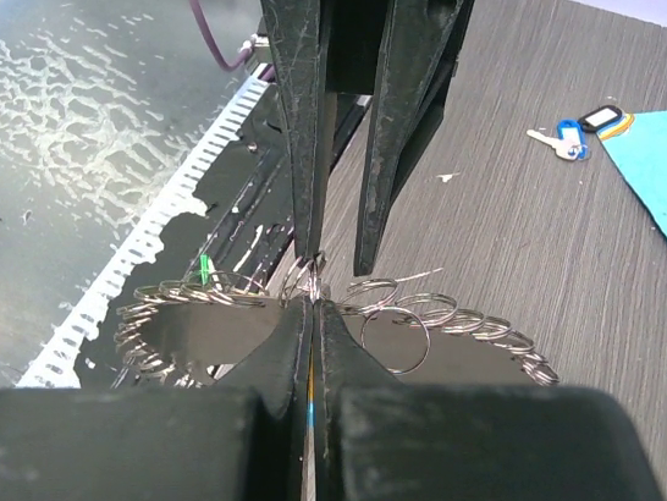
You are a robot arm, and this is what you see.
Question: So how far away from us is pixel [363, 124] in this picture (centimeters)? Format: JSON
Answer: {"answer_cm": 48.6}

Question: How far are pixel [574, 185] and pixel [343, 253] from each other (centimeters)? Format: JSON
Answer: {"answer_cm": 23.2}

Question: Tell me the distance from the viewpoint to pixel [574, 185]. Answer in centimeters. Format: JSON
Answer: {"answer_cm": 45.7}

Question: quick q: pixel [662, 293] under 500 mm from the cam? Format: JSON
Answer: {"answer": true}

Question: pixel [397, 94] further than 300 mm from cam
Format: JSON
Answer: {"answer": false}

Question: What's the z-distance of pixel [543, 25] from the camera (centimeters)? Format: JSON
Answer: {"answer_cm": 56.7}

